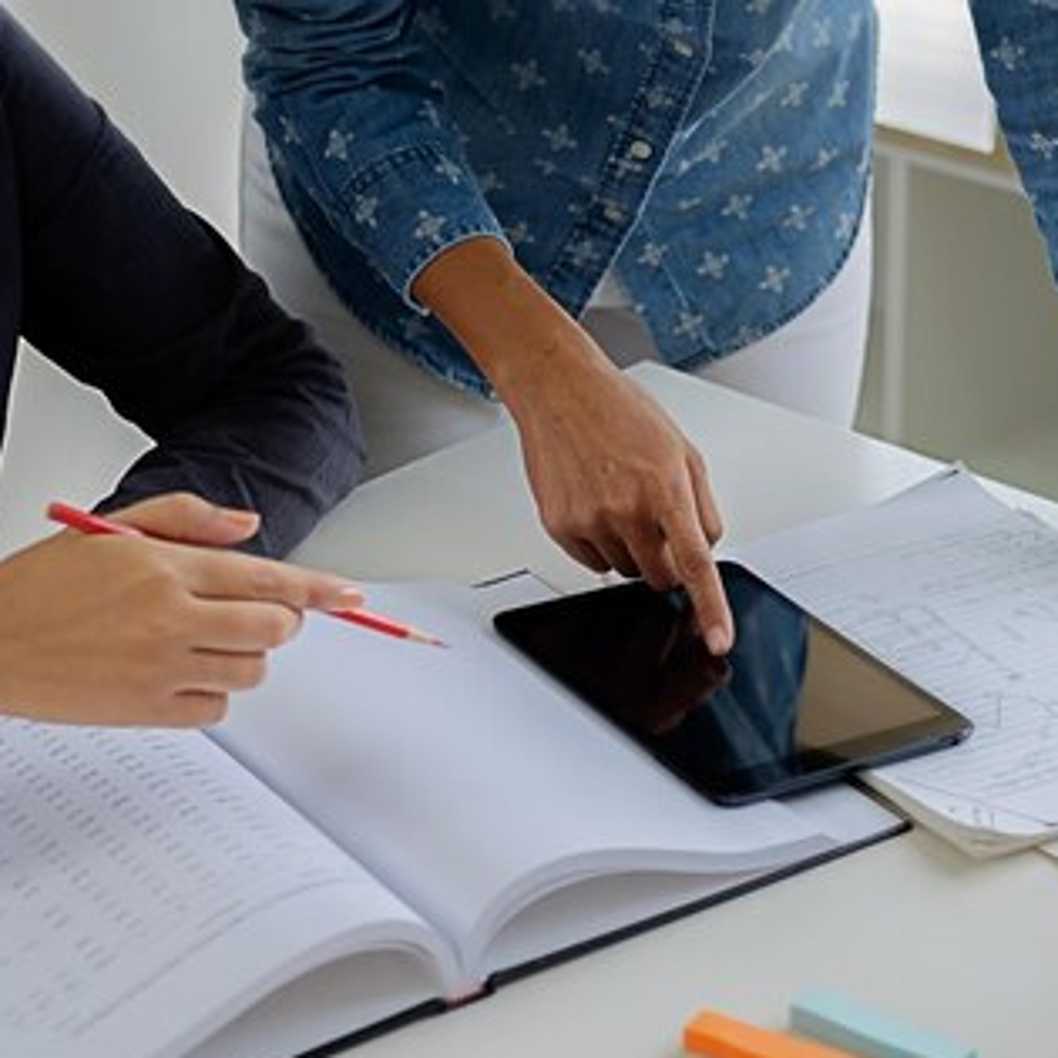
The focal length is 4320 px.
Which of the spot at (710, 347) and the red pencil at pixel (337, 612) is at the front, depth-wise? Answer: the red pencil at pixel (337, 612)
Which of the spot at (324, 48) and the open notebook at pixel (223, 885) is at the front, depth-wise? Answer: the open notebook at pixel (223, 885)
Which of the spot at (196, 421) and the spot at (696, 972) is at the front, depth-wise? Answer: the spot at (696, 972)
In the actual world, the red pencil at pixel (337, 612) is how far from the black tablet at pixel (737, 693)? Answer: 0.18 meters
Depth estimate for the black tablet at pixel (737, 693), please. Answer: 1.63 meters
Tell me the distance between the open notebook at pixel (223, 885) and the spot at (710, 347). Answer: 0.62 meters
